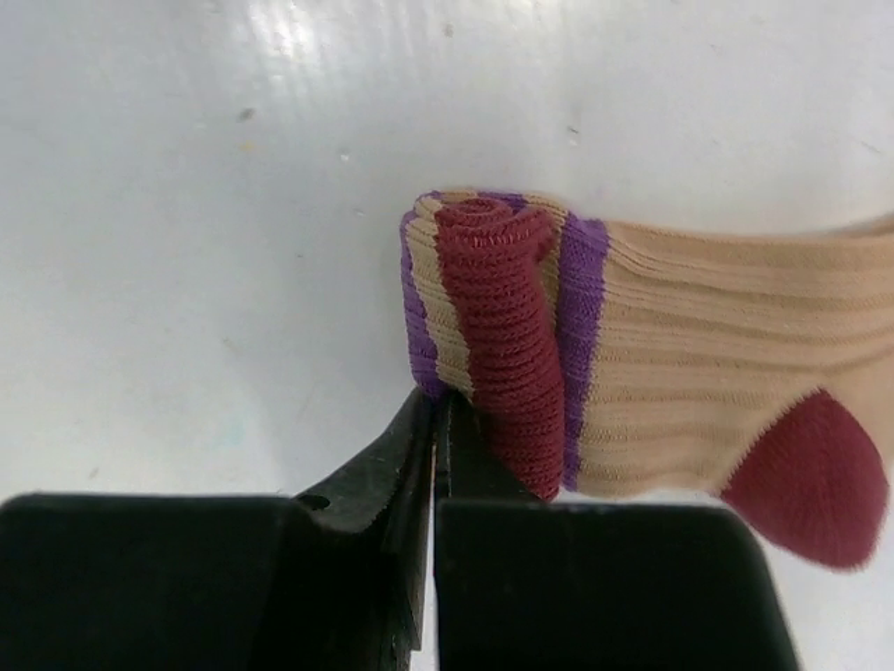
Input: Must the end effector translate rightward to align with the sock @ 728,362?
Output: Yes
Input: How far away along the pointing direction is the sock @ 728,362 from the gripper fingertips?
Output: Approx. 0.8 cm
